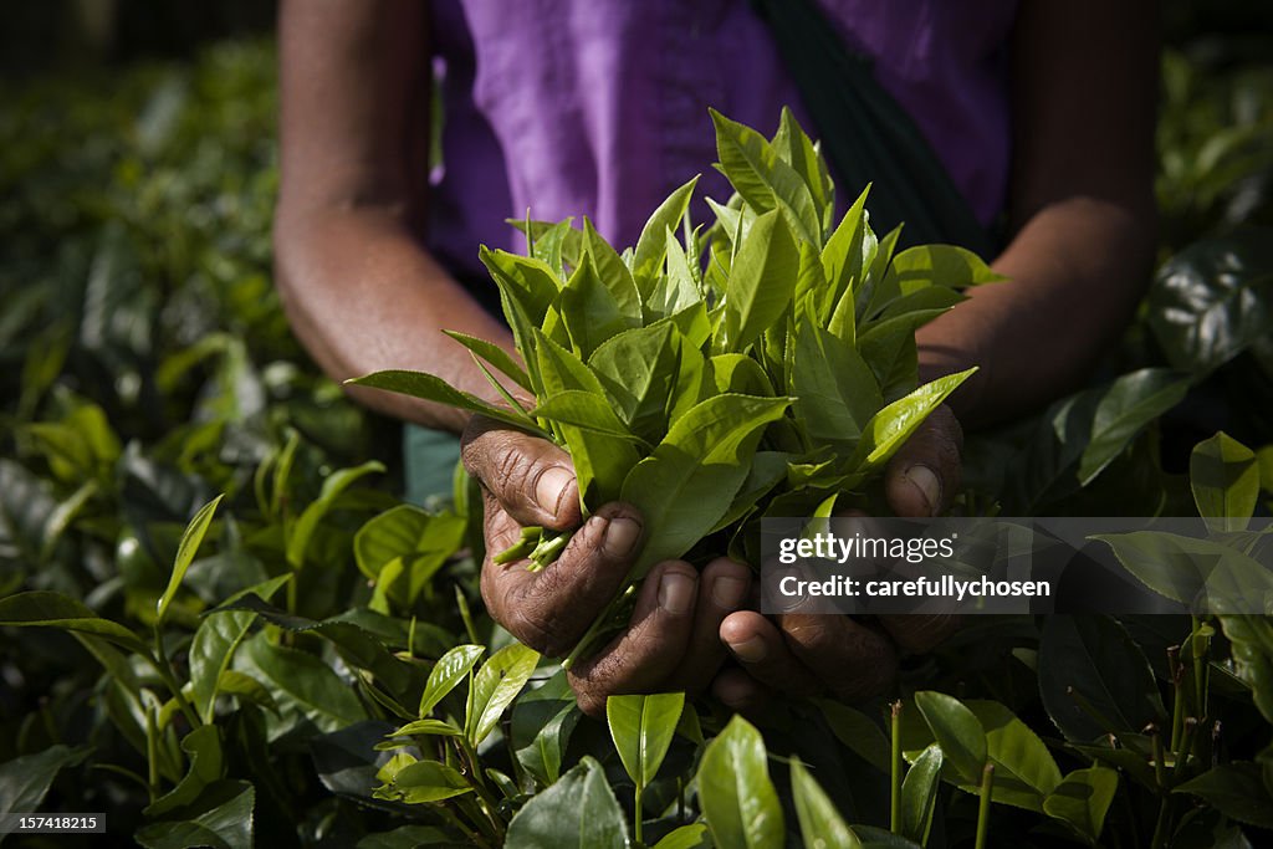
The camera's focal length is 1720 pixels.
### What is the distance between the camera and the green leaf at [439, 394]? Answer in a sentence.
In camera coordinates, the green leaf at [439, 394] has a depth of 54.2 centimeters.

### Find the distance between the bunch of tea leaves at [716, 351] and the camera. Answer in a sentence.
The bunch of tea leaves at [716, 351] appears at a camera distance of 55.3 centimeters.

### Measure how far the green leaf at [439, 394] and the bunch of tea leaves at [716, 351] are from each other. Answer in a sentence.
Between the green leaf at [439, 394] and the bunch of tea leaves at [716, 351], the distance is 8.9 centimeters.

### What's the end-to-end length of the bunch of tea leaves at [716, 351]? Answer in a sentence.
The longest side of the bunch of tea leaves at [716, 351] is approximately 20.3 centimeters.

